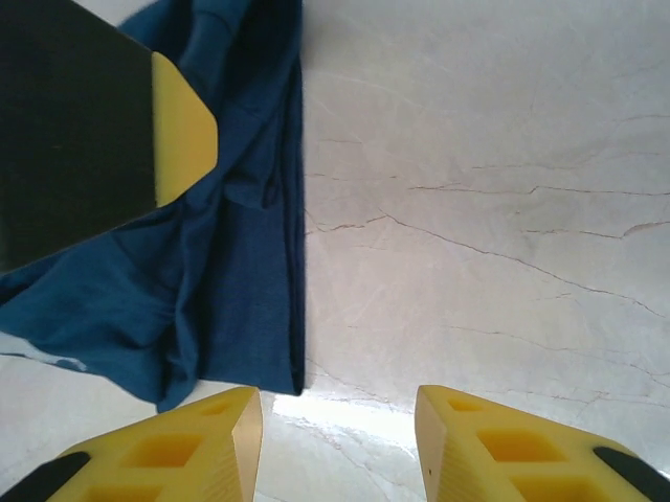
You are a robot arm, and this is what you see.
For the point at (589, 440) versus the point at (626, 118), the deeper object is the point at (626, 118).
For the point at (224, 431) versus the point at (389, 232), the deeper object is the point at (389, 232).
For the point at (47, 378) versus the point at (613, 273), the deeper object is the point at (47, 378).
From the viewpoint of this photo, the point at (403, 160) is 0.181 meters away.
